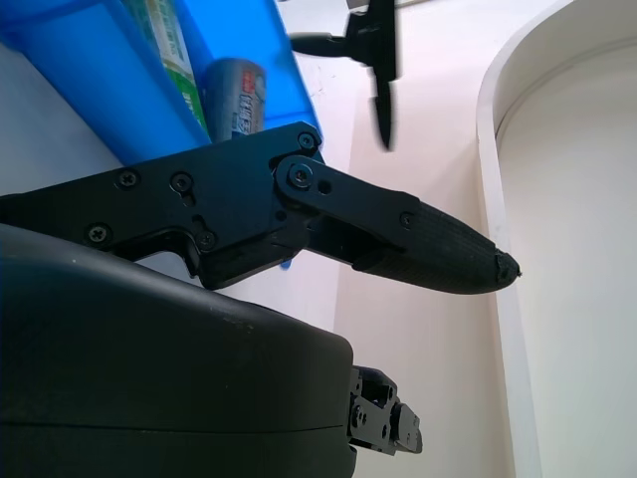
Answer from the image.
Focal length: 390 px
[request] I want to know how far point (522,194) is from the camera. Measure in centimetres. Answer in JSON.
[reply] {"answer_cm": 81.7}
[request] For this image, determine the depth of point (598,326). Measure in centimetres. Answer in JSON.
[reply] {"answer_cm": 67.4}
[request] What is the distance between the camera and point (36,155)? Measure in centimetres. Answer in JSON.
[reply] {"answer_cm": 19.7}
[request] I need the actual distance from point (522,194) to point (589,115), not the on-screen one. Measure in centimetres. Answer in JSON.
[reply] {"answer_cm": 22.5}
